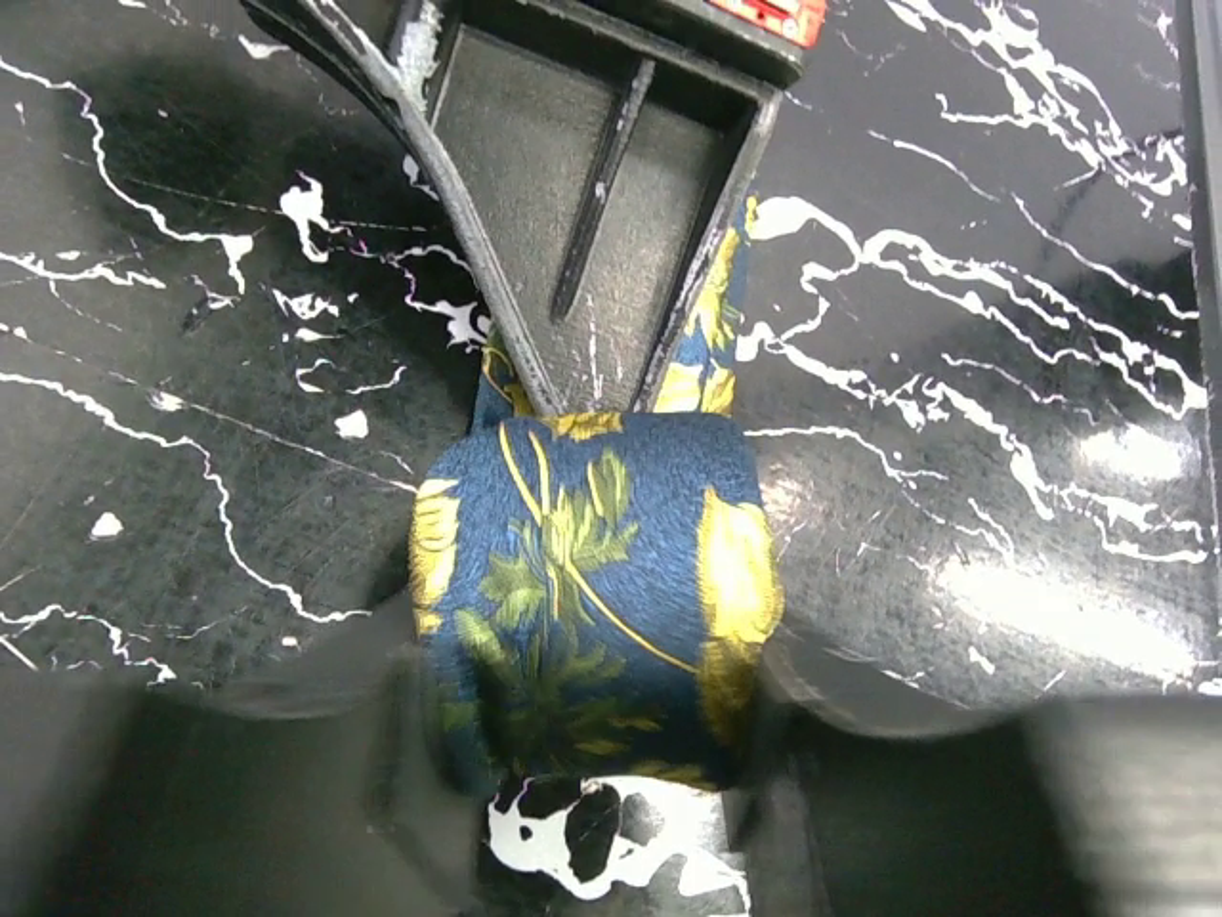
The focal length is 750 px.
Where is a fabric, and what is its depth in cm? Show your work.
Position in the image: (596, 587)
Opposite edges: (414, 519), (759, 493)
Apparent size = √((759 − 414)² + (519 − 493)²) = 346 px
Physical size ≈ 5.0 cm
Depth = focal length × physical size ÷ apparent size = 750 × 5.0 ÷ 346 = 10.8 cm
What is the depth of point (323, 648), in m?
0.090
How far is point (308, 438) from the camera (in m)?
0.156
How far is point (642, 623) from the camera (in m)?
0.100
